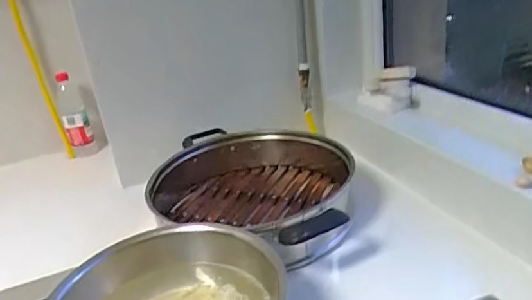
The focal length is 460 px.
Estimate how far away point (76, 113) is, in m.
1.198
